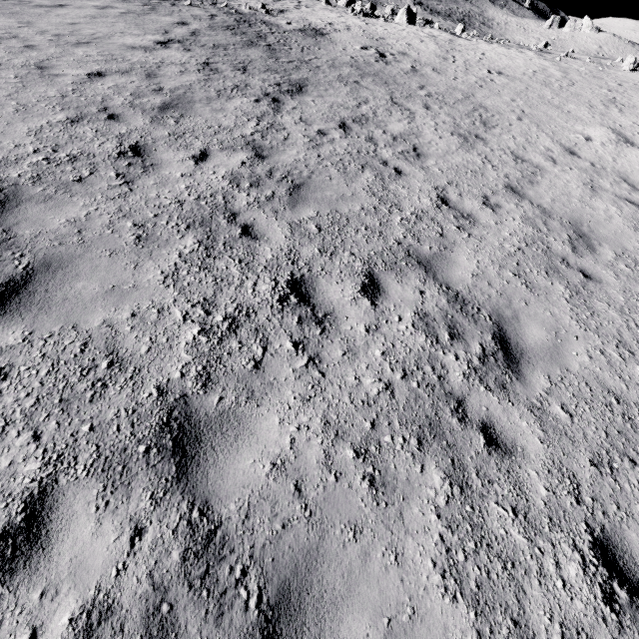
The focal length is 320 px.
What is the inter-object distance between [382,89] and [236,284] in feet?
35.0

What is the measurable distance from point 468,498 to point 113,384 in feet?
11.5

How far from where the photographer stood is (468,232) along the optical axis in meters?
5.87

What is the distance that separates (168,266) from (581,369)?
18.1 ft

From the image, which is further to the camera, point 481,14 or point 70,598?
point 481,14

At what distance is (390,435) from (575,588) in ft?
6.18

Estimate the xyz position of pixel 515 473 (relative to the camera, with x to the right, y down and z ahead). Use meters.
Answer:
(1.97, 1.55, 3.21)

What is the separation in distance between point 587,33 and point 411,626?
4213 inches

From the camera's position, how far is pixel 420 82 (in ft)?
40.5

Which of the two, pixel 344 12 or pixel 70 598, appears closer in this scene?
pixel 70 598

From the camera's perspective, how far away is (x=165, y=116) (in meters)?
6.62

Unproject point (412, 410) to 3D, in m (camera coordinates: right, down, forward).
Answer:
(1.00, 0.98, 3.43)

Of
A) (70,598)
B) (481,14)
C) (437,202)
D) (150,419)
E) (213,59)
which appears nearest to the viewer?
(70,598)

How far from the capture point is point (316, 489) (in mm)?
2779

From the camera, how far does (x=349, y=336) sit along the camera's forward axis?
12.7ft

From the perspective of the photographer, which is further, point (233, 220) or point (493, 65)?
point (493, 65)

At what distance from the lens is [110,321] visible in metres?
3.41

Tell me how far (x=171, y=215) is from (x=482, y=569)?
546cm

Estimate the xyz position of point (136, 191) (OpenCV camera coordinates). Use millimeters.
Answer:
(-2798, -1959, 4879)

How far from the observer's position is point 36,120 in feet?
18.2

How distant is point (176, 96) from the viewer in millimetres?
7387

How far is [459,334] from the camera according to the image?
421 centimetres

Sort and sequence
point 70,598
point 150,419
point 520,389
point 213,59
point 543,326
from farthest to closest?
point 213,59 > point 543,326 > point 520,389 > point 150,419 > point 70,598
